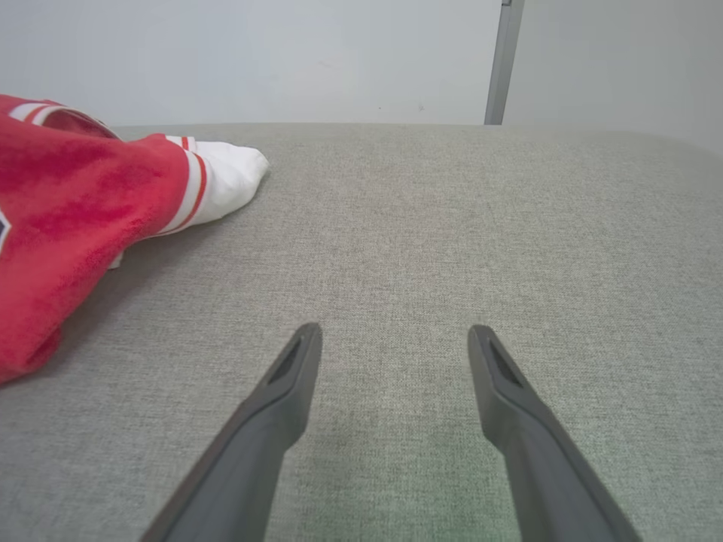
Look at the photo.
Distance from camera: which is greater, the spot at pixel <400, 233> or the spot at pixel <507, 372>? the spot at pixel <400, 233>
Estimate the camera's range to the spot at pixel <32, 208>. roughly 17.4 centimeters
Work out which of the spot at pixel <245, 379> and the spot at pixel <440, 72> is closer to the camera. the spot at pixel <245, 379>
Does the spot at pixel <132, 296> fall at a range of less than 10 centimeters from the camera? no
